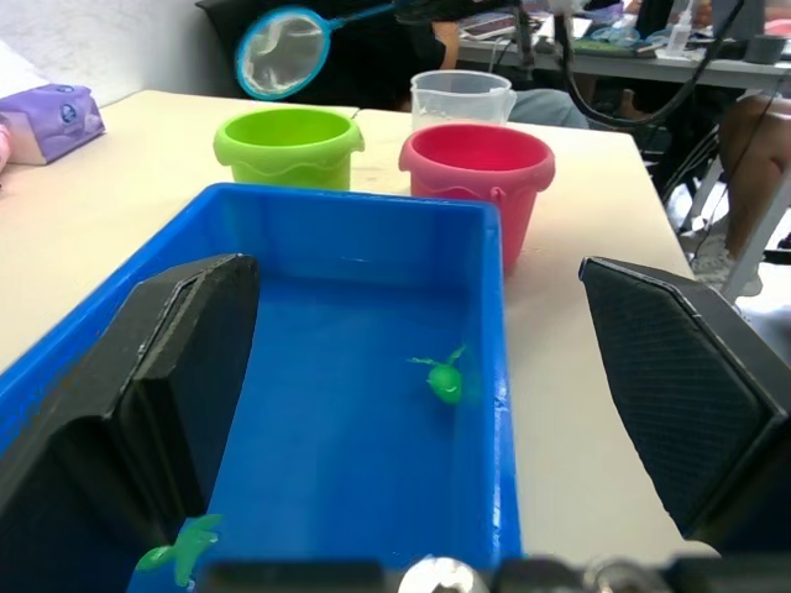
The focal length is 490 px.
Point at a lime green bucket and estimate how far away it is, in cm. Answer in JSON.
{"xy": [319, 145], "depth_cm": 34.6}
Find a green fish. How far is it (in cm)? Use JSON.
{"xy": [443, 377], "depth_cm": 24.1}
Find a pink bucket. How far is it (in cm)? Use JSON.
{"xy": [462, 173], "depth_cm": 31.3}
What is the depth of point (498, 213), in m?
0.290
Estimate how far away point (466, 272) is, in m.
0.313
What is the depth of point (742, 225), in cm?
123.2
